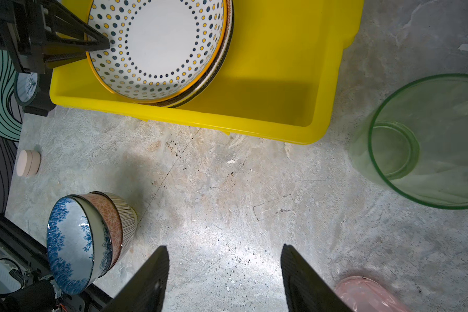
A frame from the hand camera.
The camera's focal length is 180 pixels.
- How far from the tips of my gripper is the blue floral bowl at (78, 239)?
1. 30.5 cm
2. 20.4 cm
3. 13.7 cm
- 1.
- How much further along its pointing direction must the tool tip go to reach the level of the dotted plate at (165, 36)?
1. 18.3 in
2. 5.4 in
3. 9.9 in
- 3.
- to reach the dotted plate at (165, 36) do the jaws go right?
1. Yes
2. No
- 2.
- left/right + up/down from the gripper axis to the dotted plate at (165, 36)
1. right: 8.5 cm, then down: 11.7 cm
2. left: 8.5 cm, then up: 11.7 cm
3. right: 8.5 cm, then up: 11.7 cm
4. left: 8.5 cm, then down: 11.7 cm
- 2.
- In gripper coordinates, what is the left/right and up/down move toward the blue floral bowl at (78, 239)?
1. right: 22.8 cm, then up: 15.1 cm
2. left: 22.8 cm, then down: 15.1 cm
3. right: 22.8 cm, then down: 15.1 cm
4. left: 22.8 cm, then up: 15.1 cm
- 2.
